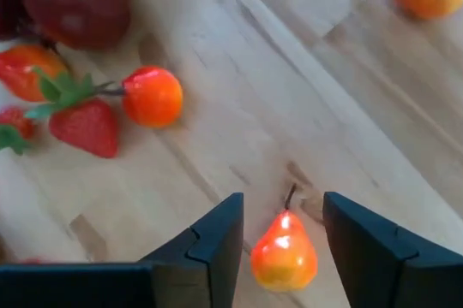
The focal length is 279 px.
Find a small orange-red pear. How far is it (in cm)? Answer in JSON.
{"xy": [283, 248], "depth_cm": 12.5}
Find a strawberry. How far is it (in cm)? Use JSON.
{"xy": [84, 127], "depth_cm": 14.1}
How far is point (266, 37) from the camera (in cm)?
14.9
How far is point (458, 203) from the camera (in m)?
0.133
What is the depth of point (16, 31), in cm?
15.7
